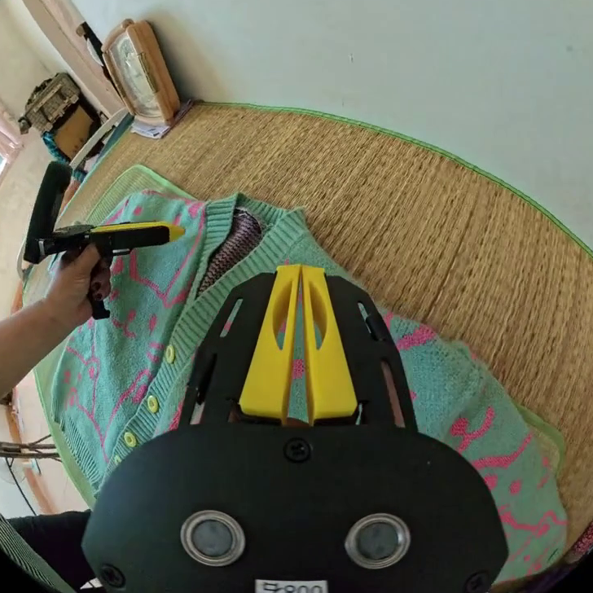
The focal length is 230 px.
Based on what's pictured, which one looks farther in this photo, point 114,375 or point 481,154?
point 114,375

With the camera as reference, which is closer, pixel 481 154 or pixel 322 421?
pixel 322 421

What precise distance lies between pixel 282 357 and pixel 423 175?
0.972 feet

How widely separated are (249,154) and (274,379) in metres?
0.37

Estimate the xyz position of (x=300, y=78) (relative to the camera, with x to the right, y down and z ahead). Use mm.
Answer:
(6, -349, 262)

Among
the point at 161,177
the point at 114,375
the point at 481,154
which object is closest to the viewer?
the point at 481,154

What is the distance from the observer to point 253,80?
30.7 cm

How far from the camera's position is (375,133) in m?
0.27

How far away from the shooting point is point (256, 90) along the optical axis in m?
0.33

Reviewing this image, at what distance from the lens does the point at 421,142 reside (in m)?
0.25

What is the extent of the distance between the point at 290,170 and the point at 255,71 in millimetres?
236

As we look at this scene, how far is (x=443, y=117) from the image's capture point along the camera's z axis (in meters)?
0.20

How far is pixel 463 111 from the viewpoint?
0.17 m

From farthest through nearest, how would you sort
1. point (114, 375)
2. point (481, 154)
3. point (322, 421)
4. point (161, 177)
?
point (161, 177) > point (114, 375) > point (481, 154) > point (322, 421)

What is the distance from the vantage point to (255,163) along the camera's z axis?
0.32m

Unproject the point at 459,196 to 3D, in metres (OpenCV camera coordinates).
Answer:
(0.206, -0.121, 0.224)

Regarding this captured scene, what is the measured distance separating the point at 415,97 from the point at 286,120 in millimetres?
223

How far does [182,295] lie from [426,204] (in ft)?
1.07

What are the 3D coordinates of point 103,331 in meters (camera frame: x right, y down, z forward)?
(-0.295, 0.061, 0.277)

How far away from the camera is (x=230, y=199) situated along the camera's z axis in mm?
277

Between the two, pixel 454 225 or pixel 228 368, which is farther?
pixel 454 225

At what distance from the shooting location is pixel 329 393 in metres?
0.07

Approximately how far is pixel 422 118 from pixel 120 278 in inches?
19.58
